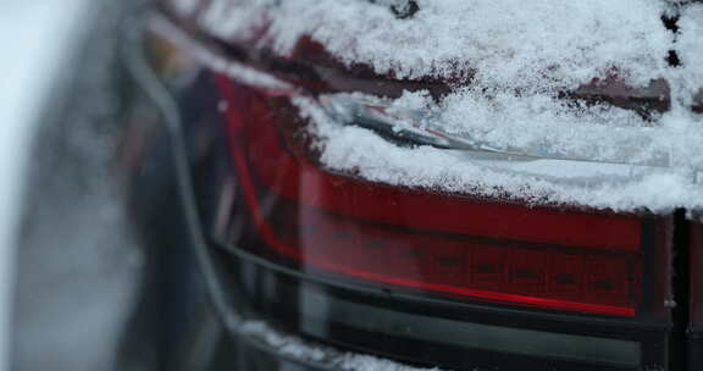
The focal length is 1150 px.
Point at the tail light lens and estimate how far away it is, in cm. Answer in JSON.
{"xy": [427, 227], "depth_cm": 87.3}
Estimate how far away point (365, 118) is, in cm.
89.0
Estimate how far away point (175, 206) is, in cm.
109.2
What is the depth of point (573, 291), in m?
0.848
